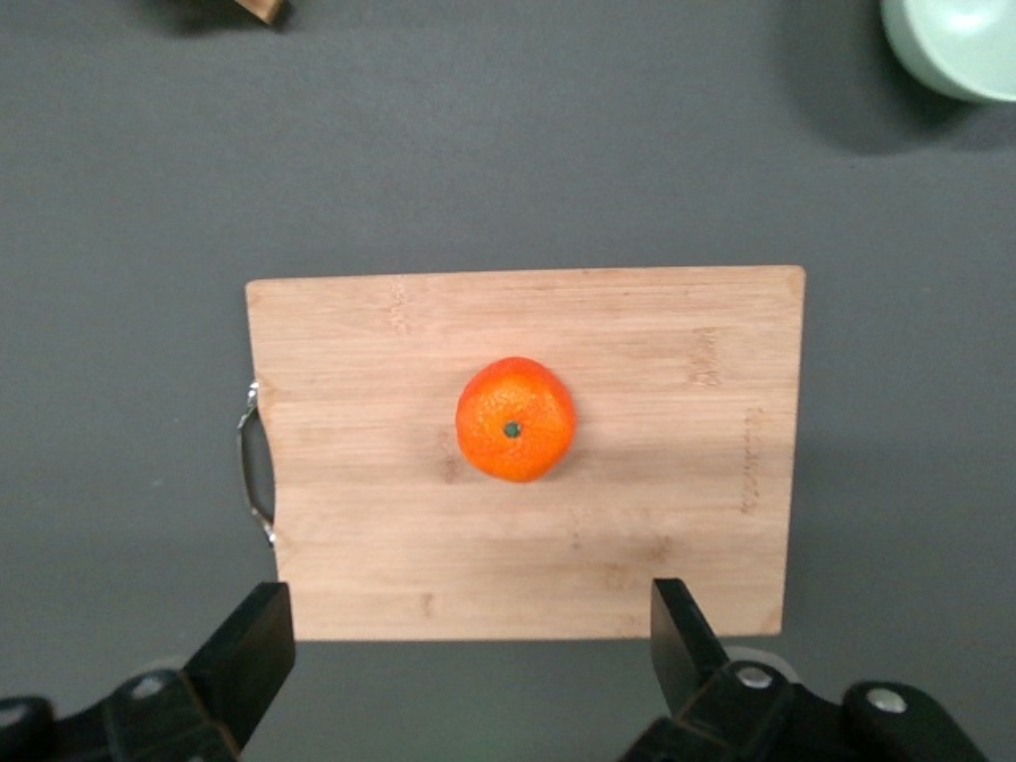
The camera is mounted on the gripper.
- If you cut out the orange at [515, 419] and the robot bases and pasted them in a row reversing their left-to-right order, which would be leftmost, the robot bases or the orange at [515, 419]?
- The orange
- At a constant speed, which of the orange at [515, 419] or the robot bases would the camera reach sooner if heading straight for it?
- The robot bases
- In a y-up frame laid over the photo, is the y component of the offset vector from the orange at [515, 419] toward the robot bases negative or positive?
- Negative
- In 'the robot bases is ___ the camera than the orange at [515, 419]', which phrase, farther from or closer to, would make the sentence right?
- Closer to
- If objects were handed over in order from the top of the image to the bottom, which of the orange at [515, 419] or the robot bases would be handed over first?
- The orange
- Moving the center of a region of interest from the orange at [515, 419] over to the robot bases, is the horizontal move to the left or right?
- Left
